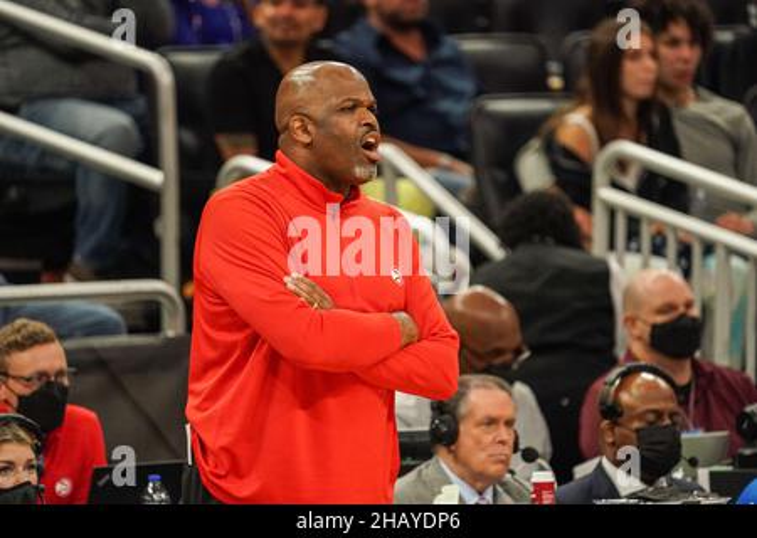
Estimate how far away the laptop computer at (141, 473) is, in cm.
1070.3
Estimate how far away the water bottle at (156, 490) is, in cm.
1051.6
